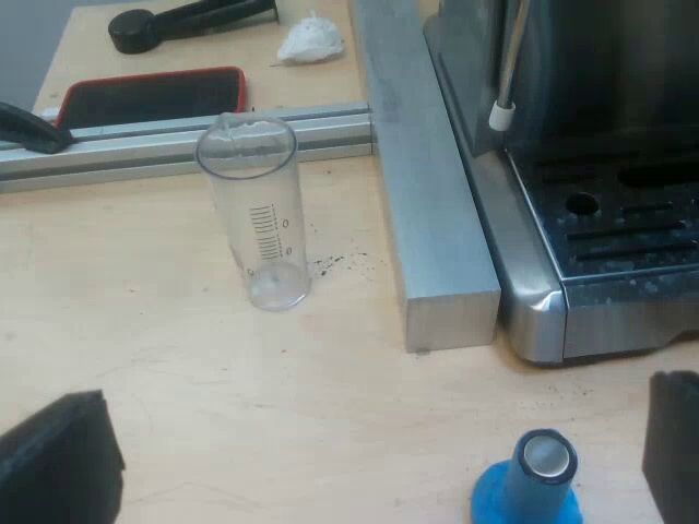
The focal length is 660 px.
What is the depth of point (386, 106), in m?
0.48
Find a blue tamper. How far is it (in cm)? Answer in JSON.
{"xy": [522, 490], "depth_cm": 28.3}
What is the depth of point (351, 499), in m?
0.34
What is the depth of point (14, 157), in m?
0.49
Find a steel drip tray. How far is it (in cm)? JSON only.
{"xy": [615, 213], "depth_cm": 38.0}
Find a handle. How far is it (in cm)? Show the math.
Location: (23, 128)
Opposite edges: (26, 149), (38, 117)
Apparent size = sqrt((38 - 26)^2 + (149 - 117)^2) = 34 px
Physical size ≈ 2.6 cm
Depth = focal length * physical size / apparent size = 660 * 2.6 / 34 = 50.5 cm
